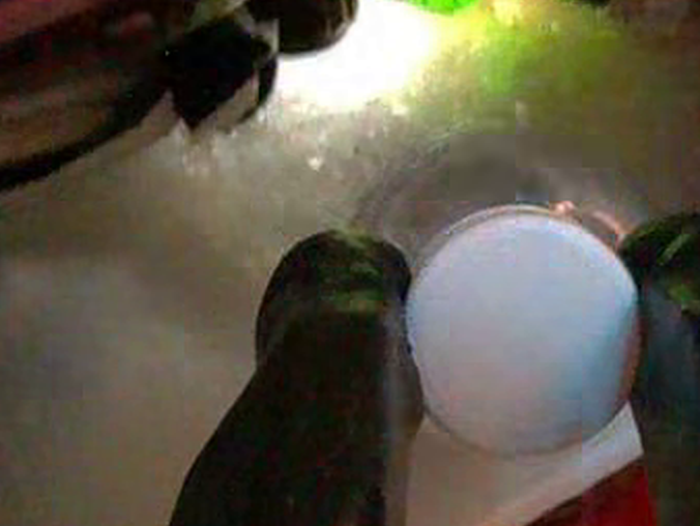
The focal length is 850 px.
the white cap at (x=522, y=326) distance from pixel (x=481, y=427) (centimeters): 1.2
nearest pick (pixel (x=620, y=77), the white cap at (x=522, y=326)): white cap at (x=522, y=326)
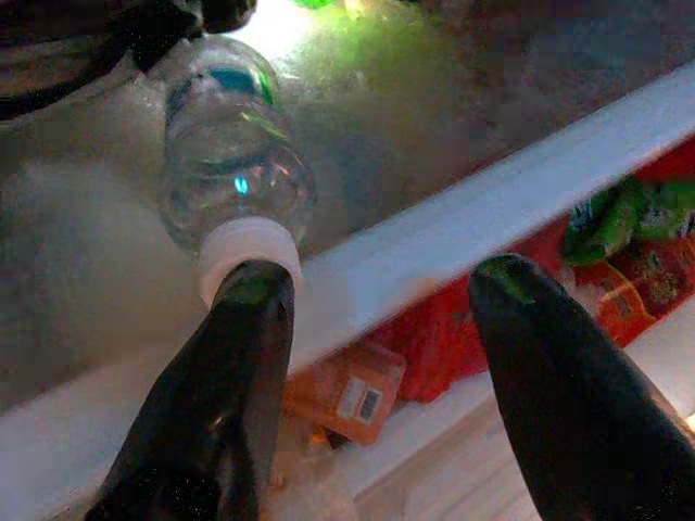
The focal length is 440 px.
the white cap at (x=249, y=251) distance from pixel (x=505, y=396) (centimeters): 6.6
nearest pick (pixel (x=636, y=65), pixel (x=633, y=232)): pixel (x=636, y=65)
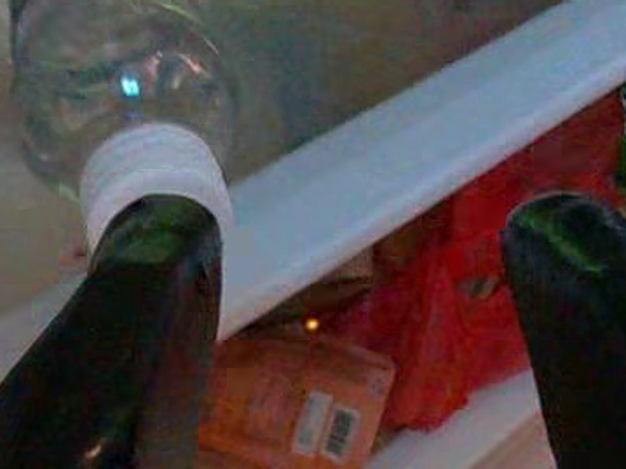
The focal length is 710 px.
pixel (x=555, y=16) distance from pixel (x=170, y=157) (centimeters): 15.1
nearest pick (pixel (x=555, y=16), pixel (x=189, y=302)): pixel (x=189, y=302)
